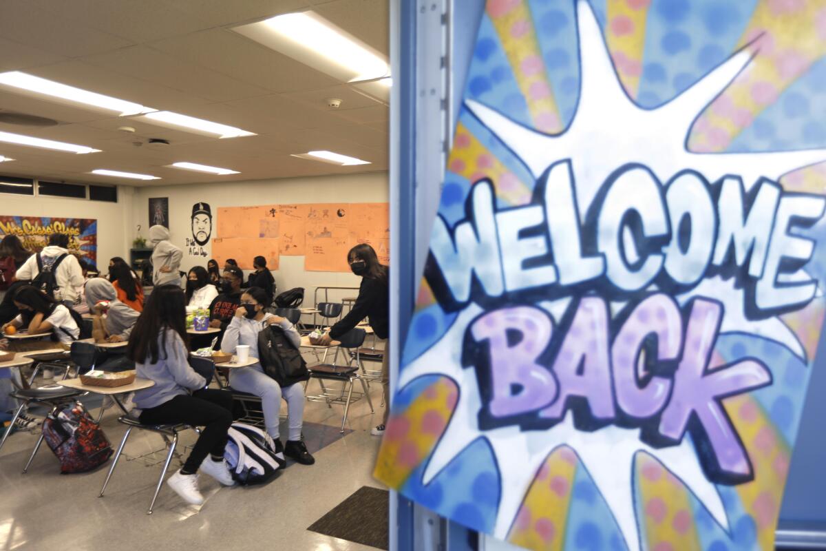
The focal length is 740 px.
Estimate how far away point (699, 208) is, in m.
2.365
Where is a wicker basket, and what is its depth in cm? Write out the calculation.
Location: (109, 379)
Opposite edges: (80, 381), (133, 377)
Apparent size = √((133 − 80)² + (381 − 377)²) = 53 px
Real size ≈ 32.3 cm
Depth = focal length × real size / apparent size = 740 × 32.3 / 53 = 451.0 cm
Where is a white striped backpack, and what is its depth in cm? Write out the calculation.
Location: (252, 455)
Opposite edges: (232, 423), (268, 481)
Apparent size = √((268 − 232)² + (481 − 423)²) = 68 px
Real size ≈ 43.3 cm
Depth = focal length × real size / apparent size = 740 × 43.3 / 68 = 471.2 cm
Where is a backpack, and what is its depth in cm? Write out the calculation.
Location: (76, 439)
Opposite edges: (53, 411), (98, 466)
Apparent size = √((98 − 53)² + (466 − 411)²) = 71 px
Real size ≈ 46.3 cm
Depth = focal length × real size / apparent size = 740 × 46.3 / 71 = 482.6 cm
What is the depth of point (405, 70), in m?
2.511
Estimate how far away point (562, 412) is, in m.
2.408
